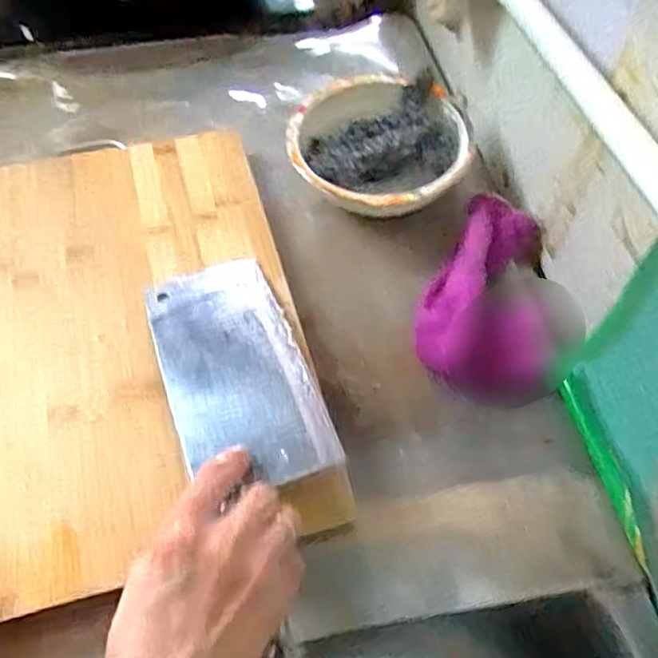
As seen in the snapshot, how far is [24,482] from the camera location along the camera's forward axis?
40.2 centimetres

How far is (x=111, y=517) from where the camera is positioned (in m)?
0.389

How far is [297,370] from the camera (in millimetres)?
426

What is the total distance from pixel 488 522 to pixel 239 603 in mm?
188

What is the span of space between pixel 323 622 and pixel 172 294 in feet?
0.830

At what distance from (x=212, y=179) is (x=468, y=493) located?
334 mm

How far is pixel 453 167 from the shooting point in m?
0.511

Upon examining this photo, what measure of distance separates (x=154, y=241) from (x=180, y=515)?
278 millimetres

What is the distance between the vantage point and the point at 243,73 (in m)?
0.682

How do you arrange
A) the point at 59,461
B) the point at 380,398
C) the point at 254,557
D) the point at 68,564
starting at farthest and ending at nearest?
the point at 380,398, the point at 59,461, the point at 68,564, the point at 254,557

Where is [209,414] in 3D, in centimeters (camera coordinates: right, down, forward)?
(-7.9, 5.6, 41.4)

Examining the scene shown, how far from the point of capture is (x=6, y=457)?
0.412 meters

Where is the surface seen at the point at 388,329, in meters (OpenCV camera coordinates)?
(0.045, 0.000, 0.469)

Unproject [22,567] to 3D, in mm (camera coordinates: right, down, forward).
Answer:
(-181, 141, 371)

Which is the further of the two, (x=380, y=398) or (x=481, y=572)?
(x=380, y=398)

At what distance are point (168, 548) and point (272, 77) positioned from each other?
56.1 cm

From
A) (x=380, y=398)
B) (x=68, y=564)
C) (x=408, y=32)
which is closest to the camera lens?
(x=68, y=564)

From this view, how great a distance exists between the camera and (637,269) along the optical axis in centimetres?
35.9

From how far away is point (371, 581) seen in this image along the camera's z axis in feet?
1.222

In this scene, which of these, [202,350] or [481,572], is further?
[202,350]

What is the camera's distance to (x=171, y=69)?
2.235ft

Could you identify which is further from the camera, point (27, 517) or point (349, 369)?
point (349, 369)

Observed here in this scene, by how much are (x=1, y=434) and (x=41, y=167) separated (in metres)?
0.260
